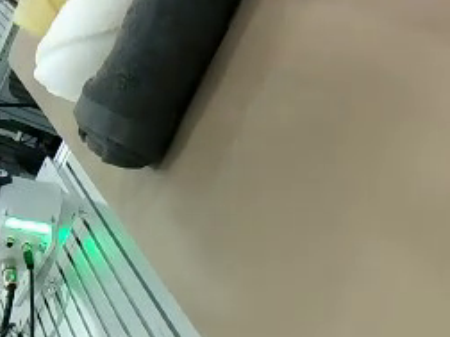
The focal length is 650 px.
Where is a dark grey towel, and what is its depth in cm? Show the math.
Pixel: (134, 102)
Edges: (124, 21), (208, 61)
Span in the image = √((208 - 124)² + (61 - 21)²) = 93 px
Physical span ≈ 7.2 cm
Depth = focal length · physical span / span in the image = 650 · 7.2 / 93 = 50.3 cm
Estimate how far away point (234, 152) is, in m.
0.443
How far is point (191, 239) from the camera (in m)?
0.459
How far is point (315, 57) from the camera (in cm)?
39.7
